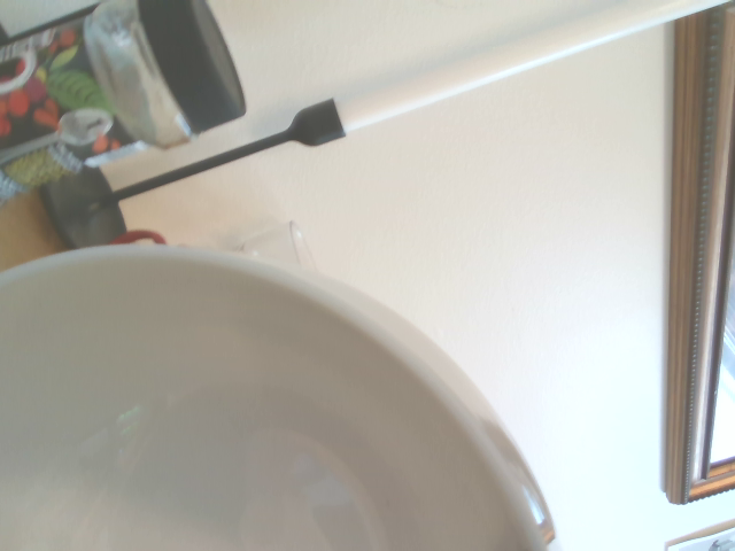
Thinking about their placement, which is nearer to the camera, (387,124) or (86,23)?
(86,23)

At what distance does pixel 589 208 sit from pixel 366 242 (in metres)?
0.218

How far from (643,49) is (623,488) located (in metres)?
0.603

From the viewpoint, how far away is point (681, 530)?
102.9 centimetres

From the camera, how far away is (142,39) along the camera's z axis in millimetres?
298

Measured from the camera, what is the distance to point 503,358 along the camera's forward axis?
2.473ft

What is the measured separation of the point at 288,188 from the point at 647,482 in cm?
66.5

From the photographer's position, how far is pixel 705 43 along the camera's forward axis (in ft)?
1.874

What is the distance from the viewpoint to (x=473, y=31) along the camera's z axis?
0.544 metres

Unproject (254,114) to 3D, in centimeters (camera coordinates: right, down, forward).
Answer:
(-9.1, -12.2, 55.0)

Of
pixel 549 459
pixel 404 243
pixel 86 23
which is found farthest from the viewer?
pixel 549 459

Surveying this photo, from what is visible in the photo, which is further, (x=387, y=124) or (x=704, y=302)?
(x=704, y=302)

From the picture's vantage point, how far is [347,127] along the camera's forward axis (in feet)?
1.637

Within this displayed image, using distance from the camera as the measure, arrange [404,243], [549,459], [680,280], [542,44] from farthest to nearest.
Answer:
[549,459] → [680,280] → [404,243] → [542,44]

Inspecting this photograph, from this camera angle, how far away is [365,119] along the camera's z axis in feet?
1.647

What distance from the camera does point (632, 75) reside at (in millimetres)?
600

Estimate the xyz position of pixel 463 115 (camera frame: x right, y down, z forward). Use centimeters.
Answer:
(7.9, -13.0, 59.1)

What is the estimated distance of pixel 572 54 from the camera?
582 millimetres

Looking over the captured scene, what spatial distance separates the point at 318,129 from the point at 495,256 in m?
0.259

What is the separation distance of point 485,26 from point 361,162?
14.7 cm

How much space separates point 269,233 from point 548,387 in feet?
1.300

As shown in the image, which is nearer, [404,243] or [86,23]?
[86,23]

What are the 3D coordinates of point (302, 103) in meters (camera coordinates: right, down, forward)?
(-0.053, -0.131, 0.553)
